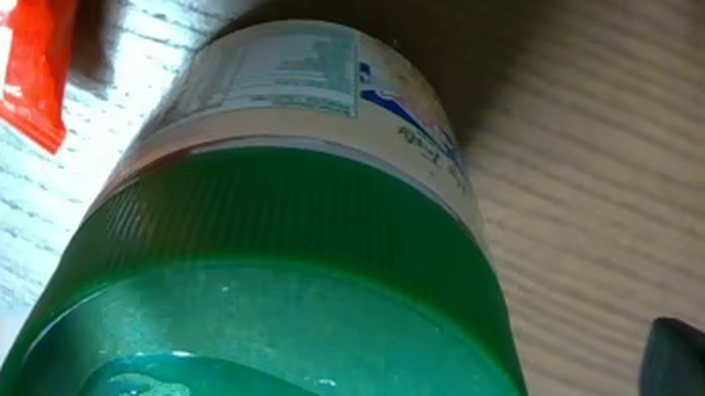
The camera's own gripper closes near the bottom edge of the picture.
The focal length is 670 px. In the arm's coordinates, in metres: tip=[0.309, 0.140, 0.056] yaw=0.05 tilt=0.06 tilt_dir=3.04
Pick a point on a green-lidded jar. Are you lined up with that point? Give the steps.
Green-lidded jar: pixel (260, 374)
Going straight down, the gripper lands at: (296, 391)
Error right in the picture ~ -0.002 m
Error up in the picture ~ 0.018 m
Picture right, in the arm's axes = (cos(yaw), sin(yaw)) = (cos(0.05), sin(0.05)) = (0.999, 0.050)
Picture up, in the arm's axes = (-sin(yaw), cos(yaw)) = (-0.050, 0.999)
Move = error right * picture right + error up * picture up = -0.002 * (0.999, 0.050) + 0.018 * (-0.050, 0.999) = (-0.003, 0.018) m
New position = tip + move = (0.309, 0.140) + (-0.003, 0.018) = (0.306, 0.158) m
Length of the move = sqrt((-0.003)**2 + 0.018**2) = 0.018 m
Lined up (within 0.02 m)? 0.018 < 0.02, so yes
